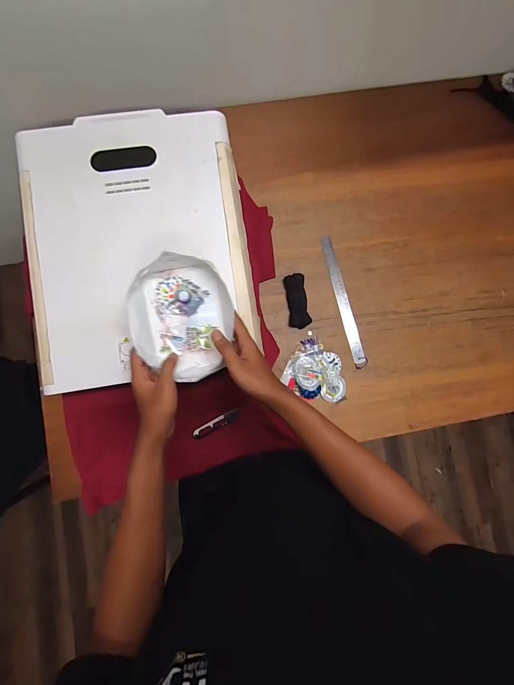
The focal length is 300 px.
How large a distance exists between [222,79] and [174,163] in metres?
0.251

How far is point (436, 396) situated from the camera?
0.752 m

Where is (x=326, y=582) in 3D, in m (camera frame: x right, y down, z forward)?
(0.095, 0.329, 0.415)

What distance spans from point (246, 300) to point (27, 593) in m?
1.796

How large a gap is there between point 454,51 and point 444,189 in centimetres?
35.8

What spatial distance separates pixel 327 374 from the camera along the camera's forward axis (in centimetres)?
72.5

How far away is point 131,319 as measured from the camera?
0.472 meters

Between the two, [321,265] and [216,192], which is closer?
[216,192]

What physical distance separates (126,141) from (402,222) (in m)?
0.663

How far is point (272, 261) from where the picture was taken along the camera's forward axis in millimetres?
754

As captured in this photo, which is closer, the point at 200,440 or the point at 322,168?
the point at 200,440

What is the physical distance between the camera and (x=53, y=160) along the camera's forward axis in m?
0.573

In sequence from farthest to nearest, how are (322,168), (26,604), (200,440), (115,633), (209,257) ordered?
(26,604) > (322,168) > (200,440) > (209,257) > (115,633)

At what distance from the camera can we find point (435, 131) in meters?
0.793

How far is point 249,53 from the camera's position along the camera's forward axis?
0.626m

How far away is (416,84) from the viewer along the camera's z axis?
0.819m

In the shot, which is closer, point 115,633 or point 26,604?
point 115,633

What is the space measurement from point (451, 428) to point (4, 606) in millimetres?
2270

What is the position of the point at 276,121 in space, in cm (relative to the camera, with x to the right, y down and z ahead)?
(5.1, -57.6, 78.9)

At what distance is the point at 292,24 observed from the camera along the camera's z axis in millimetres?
601

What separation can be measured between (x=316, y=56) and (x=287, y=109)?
0.120 meters

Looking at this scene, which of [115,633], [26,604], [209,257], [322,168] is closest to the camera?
[115,633]

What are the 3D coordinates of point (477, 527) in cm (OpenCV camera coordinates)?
(110.6, 92.7, 152.1)
